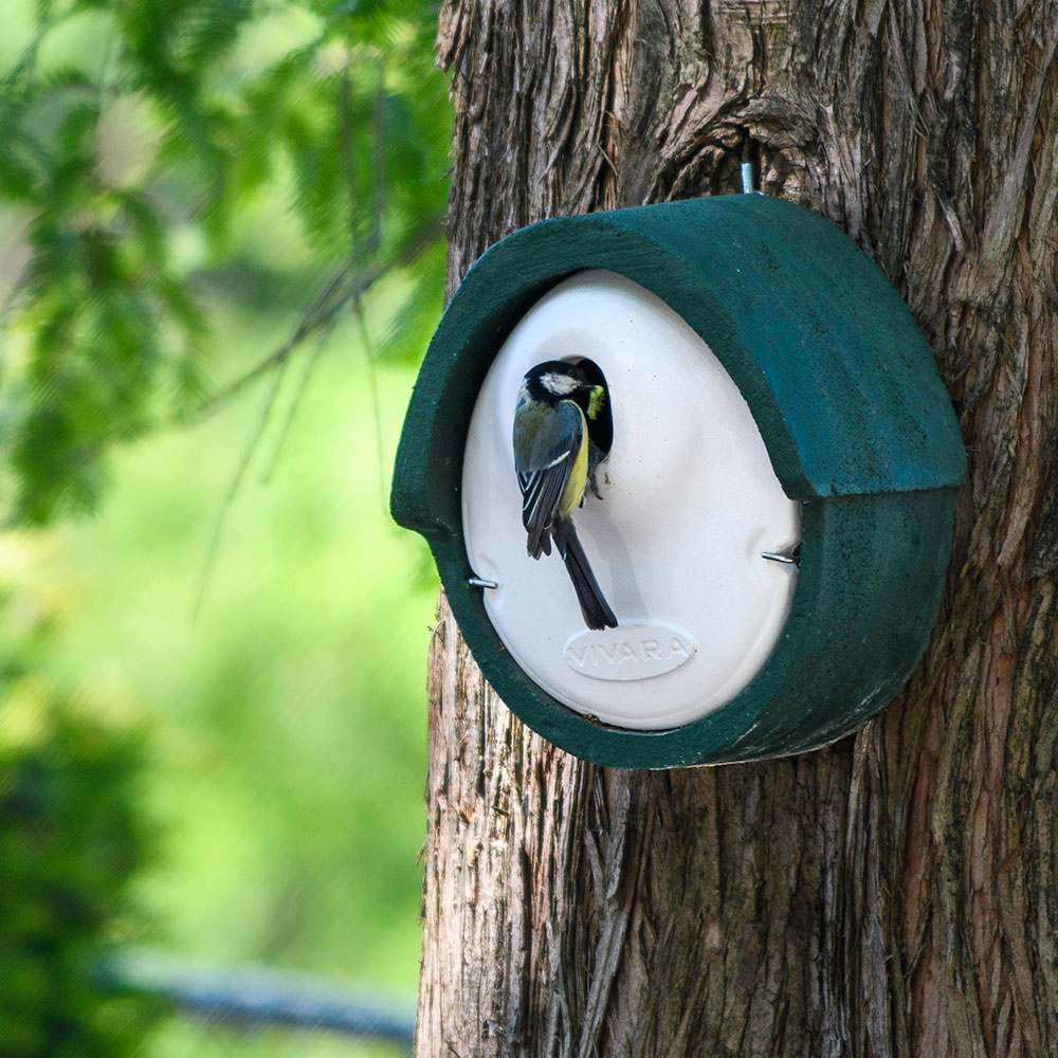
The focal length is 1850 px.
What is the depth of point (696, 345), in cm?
88.7
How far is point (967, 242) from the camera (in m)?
0.942
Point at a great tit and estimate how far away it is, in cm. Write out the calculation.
Position in the image: (559, 470)
Edges: (546, 362), (588, 626)
Span in the image = √((588 − 546)² + (626 − 362)²) = 267 px
Physical span ≈ 12.7 cm
Distance from the camera = focal length × physical span ÷ span in the image = 1850 × 12.7 ÷ 267 = 88.0 cm
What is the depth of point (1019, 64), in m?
0.940
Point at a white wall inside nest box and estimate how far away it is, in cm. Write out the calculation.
Position in the image: (640, 517)
Edges: (593, 270), (672, 727)
Span in the image = √((672 − 593)² + (727 − 270)²) = 464 px
Physical span ≈ 22.4 cm
Distance from the camera = focal length × physical span ÷ span in the image = 1850 × 22.4 ÷ 464 = 89.3 cm
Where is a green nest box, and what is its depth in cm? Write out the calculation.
Position in the image: (692, 478)
Edges: (616, 212), (768, 753)
Span in the image = √((768 − 616)² + (753 − 212)²) = 562 px
Physical span ≈ 27.1 cm
Distance from the camera = focal length × physical span ÷ span in the image = 1850 × 27.1 ÷ 562 = 89.2 cm
